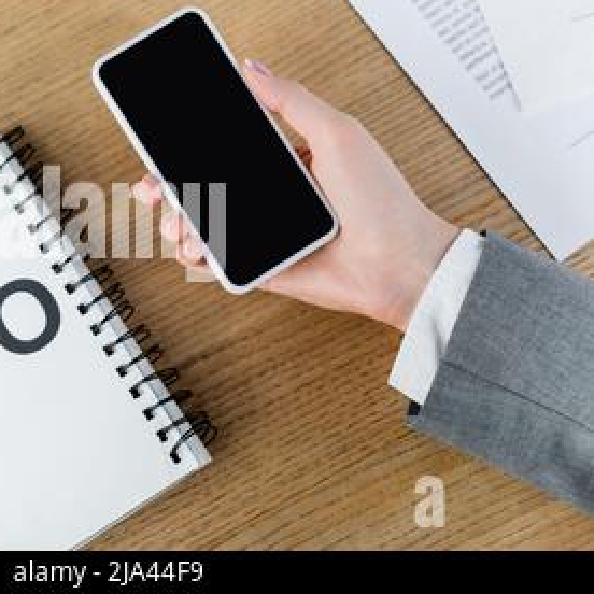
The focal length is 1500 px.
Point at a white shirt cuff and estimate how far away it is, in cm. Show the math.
Position in the image: (435, 319)
Opposite edges: (405, 394), (472, 233)
Apparent size = sqrt((472 - 405)^2 + (394 - 233)^2) = 174 px
Real size: about 9.3 cm
Depth = focal length * real size / apparent size = 1500 * 9.3 / 174 = 80.2 cm
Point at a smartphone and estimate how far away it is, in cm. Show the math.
Position in the image: (216, 149)
Opposite edges: (138, 35), (291, 263)
Apparent size = sqrt((291 - 138)^2 + (263 - 35)^2) = 275 px
Real size: about 14.7 cm
Depth = focal length * real size / apparent size = 1500 * 14.7 / 275 = 80.2 cm
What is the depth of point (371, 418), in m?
0.823
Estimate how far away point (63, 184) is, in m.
0.849
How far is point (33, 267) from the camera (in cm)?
83.2
